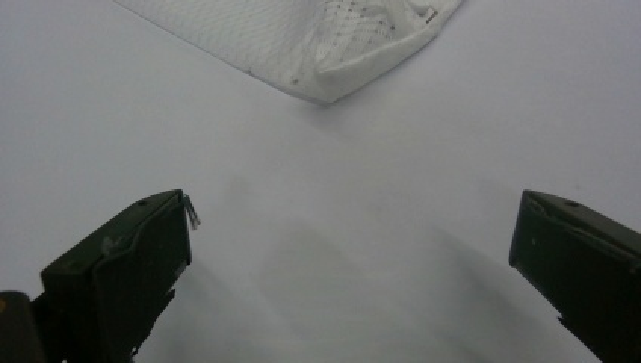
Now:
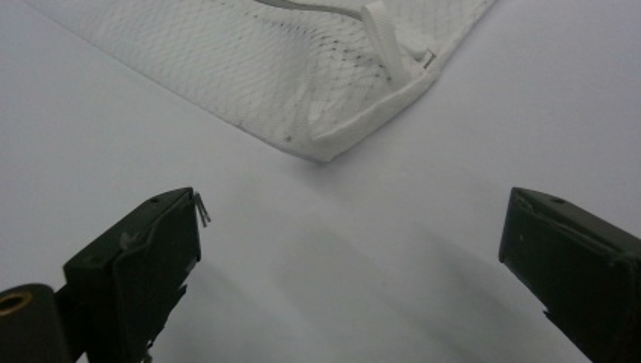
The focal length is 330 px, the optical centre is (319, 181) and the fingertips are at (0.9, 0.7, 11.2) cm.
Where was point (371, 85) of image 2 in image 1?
[375, 30]
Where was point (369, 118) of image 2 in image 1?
[372, 62]
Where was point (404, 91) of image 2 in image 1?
[406, 41]
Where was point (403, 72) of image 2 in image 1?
[406, 24]
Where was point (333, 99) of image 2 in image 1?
[339, 42]
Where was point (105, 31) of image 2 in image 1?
out of view
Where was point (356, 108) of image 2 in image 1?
[360, 49]
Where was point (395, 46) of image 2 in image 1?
[400, 0]
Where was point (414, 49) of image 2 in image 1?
[418, 4]
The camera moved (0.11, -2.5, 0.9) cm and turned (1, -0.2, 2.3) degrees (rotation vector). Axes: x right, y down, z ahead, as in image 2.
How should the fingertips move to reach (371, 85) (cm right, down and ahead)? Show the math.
In image 1: (375, 30)
Lens distortion: small
Without the rotation = (375, 30) rotated by (-1, 0.2, -2.3) degrees = (370, 35)
Parallax in y = 35 − 85 = -50 px
Pixels from centre = 35 − 181 = -146 px
Depth = (focal length × move down − pixels from centre × move ahead) ÷ parallax = (330 × (-2.5) − (-146) × 0.9) ÷ (-50) = (-825 − (-131.4)) ÷ (-50) = -693.6 ÷ (-50) = 13.9 cm
Right of the camera = (x − centre x) × depth ÷ focal length = (371 − 319) × 13.9 ÷ 330 = 2.2 cm
Down from the camera = (y − centre y) × depth ÷ focal length = (85 − 181) × 13.9 ÷ 330 = -4.0 cm
Offset = (right, down, depth) − fingertips = (2.2, -4.0, 13.9) − (0.9, 0.7, 11.2) = (1.3, -4.7, 2.7) cm
If I closed now, would that point be between the fingertips? no
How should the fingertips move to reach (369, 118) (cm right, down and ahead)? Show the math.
In image 1: (372, 62)
Lens distortion: small
Without the rotation = (372, 62) rotated by (-1, 0.2, -2.3) degrees = (368, 66)
Parallax in y = 66 − 118 = -52 px
Pixels from centre = 66 − 181 = -115 px
Depth = (focal length × move down − pixels from centre × move ahead) ÷ parallax = (330 × (-2.5) − (-115) × 0.9) ÷ (-52) = (-825 − (-103.5)) ÷ (-52) = -721.5 ÷ (-52) = 13.9 cm
Right of the camera = (x − centre x) × depth ÷ focal length = (369 − 319) × 13.9 ÷ 330 = 2.1 cm
Down from the camera = (y − centre y) × depth ÷ focal length = (118 − 181) × 13.9 ÷ 330 = -2.7 cm
Offset = (right, down, depth) − fingertips = (2.1, -2.7, 13.9) − (0.9, 0.7, 11.2) = (1.2, -3.4, 2.7) cm
If I closed now, would that point be between the fingertips? no
